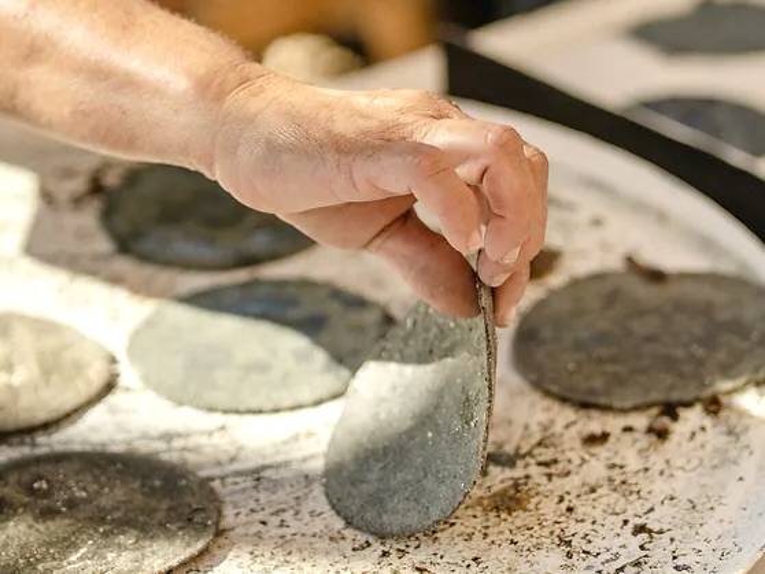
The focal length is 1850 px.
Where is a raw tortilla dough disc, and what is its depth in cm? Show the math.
Position in the image: (257, 344)
Edges: (130, 358), (388, 328)
Apparent size = sqrt((388 - 130)**2 + (358 - 328)**2) = 260 px
True size ~ 12.8 cm
Depth = focal length * true size / apparent size = 1850 * 12.8 / 260 = 91.1 cm
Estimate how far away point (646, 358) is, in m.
0.892
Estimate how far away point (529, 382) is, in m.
0.895
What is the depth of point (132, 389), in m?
0.892
